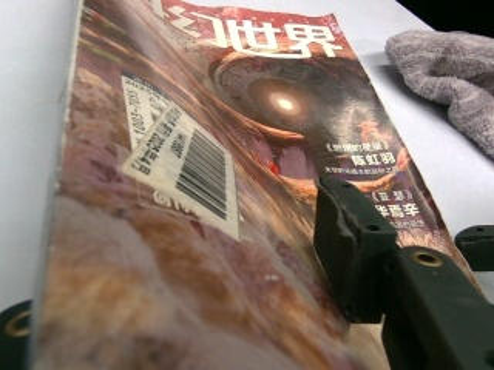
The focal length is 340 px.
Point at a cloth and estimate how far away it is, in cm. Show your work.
Position in the image: (483, 85)
Edges: (470, 137), (489, 37)
Apparent size = √((489 - 470)² + (137 - 37)²) = 102 px
Real size ≈ 7.6 cm
Depth = focal length × real size / apparent size = 340 × 7.6 / 102 = 25.3 cm
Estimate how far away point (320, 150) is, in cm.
19.0
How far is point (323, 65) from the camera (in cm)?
23.4
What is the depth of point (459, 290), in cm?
6.1
